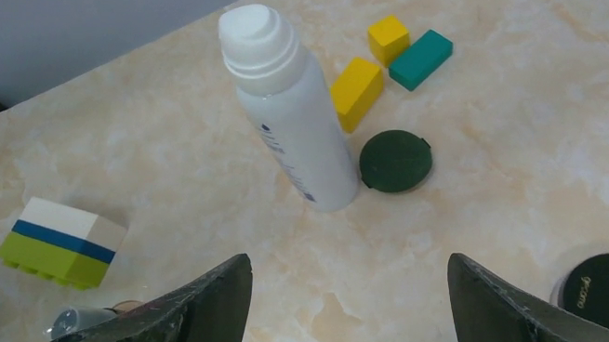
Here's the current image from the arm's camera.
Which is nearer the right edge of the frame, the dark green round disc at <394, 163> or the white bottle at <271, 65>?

the dark green round disc

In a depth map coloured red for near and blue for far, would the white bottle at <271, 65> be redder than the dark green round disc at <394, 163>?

yes

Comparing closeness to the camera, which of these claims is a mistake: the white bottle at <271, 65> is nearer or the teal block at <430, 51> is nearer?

the teal block is nearer

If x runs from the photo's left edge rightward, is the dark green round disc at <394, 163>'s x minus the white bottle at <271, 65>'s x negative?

no

